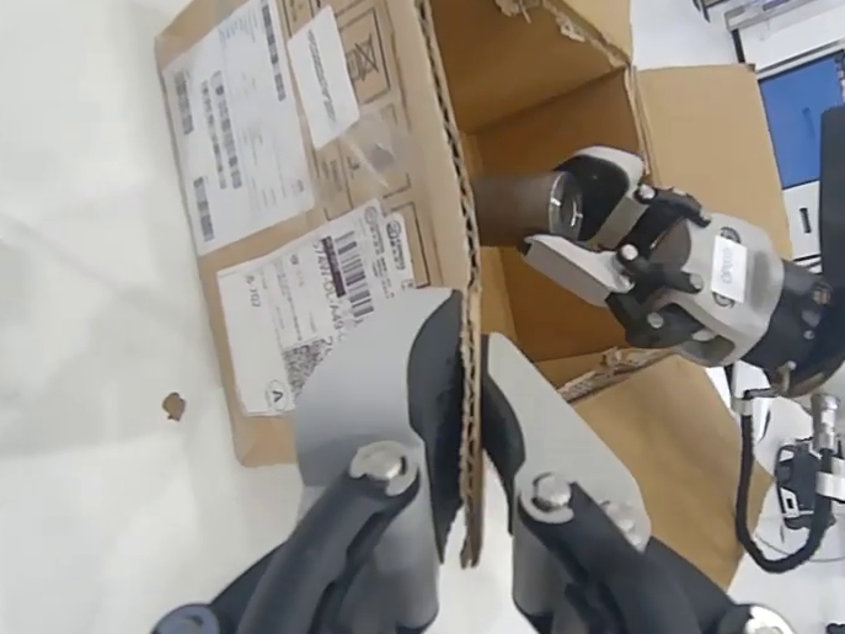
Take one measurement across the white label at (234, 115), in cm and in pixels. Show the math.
Actual size ≈ 9.1 cm
Endpoints: (217, 29), (258, 230)
Size in the image = √((258 - 217)² + (230 - 29)²) = 205 px
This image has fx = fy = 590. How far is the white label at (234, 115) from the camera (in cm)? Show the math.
Distance = focal length · actual size / size in the image = 590 · 9.1 / 205 = 26.2 cm
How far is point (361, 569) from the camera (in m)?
0.077
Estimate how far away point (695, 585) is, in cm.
7.6
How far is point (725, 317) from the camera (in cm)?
26.5
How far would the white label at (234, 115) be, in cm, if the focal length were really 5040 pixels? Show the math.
Distance = focal length · actual size / size in the image = 5040 · 9.1 / 205 = 223.7 cm
